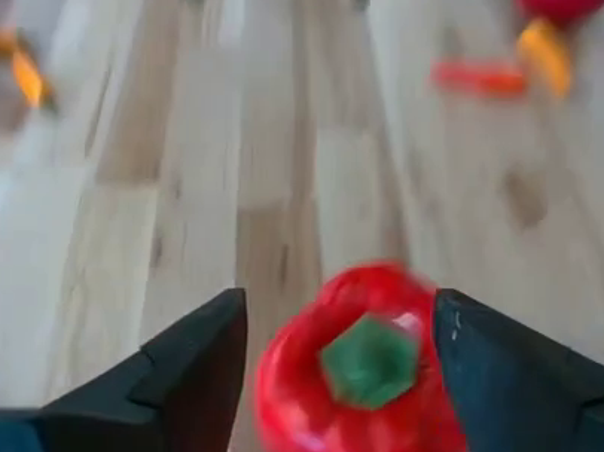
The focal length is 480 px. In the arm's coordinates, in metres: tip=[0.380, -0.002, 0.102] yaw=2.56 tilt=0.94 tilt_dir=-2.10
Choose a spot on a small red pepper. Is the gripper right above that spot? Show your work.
Small red pepper: at (369, 451)
Where the gripper would land: (345, 367)
Error right in the image ≈ 0.005 m
Error up in the image ≈ -0.022 m
Image right, in the arm's axes = (cos(yaw), sin(yaw)) = (cos(2.56), sin(2.56)) = (-0.836, 0.549)
Image up, in the arm's axes = (-sin(yaw), cos(yaw)) = (-0.549, -0.836)
Move = error right · image right + error up · image up = 0.005 · (-0.836, 0.549) + (-0.022) · (-0.549, -0.836) = (0.008, 0.021) m
Target = tip + move = (0.380, -0.002) + (0.008, 0.021) = (0.388, 0.019) m
Distance to move = √(0.008² + 0.021²) = 0.022 m
Lined up (within 0.02 m)? 0.022 ≥ 0.02, so no
